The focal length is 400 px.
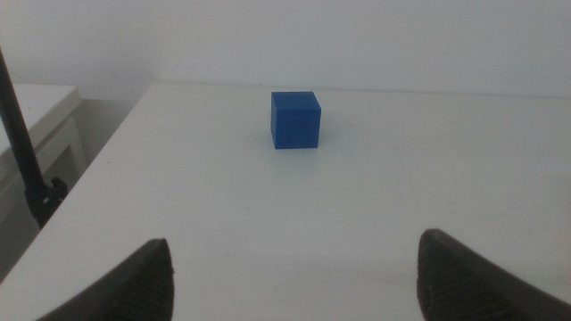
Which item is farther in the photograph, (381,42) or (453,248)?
(381,42)

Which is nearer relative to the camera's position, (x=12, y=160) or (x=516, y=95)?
(x=12, y=160)

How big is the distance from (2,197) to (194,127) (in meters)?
0.224

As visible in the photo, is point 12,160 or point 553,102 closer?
point 12,160

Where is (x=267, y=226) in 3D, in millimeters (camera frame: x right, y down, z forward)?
(-16, 59, 364)

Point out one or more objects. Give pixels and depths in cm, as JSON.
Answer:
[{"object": "dark thin rod", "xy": [21, 142], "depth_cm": 43.3}, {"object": "blue cube", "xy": [295, 121], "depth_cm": 45.2}]

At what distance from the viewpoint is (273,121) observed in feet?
1.540

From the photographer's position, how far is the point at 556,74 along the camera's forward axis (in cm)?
60.9

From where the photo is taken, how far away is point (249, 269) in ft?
1.047

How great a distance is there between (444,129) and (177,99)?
14.71 inches

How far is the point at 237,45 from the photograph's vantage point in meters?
0.598

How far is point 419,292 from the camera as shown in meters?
0.118

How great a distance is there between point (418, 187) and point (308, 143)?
5.25 inches

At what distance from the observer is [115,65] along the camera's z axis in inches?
24.47

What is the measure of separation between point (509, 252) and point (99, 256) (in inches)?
13.30

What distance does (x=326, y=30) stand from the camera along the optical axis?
0.583 meters

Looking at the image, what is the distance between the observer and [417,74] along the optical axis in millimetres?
615

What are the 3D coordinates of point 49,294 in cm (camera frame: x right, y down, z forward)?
(-17.1, 9.7, 29.4)
